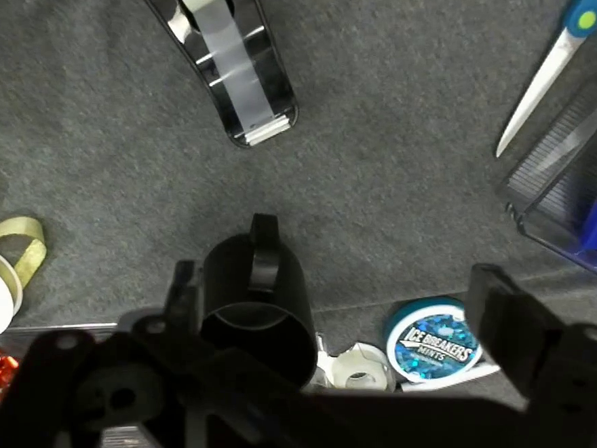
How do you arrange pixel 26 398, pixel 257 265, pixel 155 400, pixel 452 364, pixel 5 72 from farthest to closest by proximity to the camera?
pixel 452 364 > pixel 5 72 > pixel 257 265 > pixel 155 400 > pixel 26 398

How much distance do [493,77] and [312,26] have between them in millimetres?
127

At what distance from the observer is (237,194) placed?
1.230ft

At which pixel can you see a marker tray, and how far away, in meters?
(545,241), 0.397 meters

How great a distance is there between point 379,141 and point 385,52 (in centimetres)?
6.1

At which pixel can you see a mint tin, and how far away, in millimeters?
(437, 343), 433 millimeters

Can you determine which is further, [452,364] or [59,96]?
[452,364]

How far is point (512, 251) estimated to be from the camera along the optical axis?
1.354 ft

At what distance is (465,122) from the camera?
361 millimetres

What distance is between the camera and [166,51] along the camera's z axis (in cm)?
32.4

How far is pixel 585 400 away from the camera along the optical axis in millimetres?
92

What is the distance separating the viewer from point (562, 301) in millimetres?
440

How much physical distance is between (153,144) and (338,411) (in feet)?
0.991

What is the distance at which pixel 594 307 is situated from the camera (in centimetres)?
44.5

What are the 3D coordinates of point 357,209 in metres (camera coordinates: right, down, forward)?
(0.044, -0.011, 0.387)

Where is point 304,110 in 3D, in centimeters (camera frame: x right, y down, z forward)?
(0.3, -7.9, 34.9)

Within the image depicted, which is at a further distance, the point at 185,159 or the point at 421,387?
the point at 421,387

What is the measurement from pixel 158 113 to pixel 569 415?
0.313 metres

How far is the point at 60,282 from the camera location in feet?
1.310
